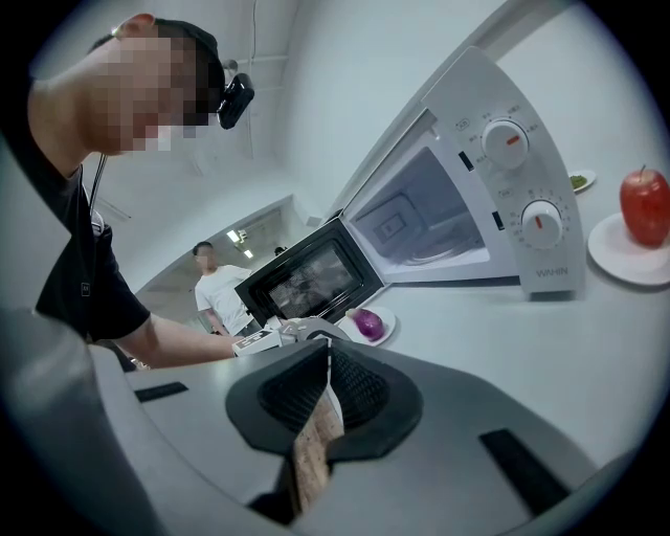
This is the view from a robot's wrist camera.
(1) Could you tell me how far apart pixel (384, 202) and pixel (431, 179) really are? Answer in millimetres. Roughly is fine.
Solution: It comes to 163 millimeters.
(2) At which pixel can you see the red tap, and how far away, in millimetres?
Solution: I can't spot any red tap.
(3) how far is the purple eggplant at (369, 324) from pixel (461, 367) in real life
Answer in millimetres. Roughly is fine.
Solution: Close to 169 millimeters.
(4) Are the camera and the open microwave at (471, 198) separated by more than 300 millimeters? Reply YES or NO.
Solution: NO
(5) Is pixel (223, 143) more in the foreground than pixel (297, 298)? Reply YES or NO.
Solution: NO
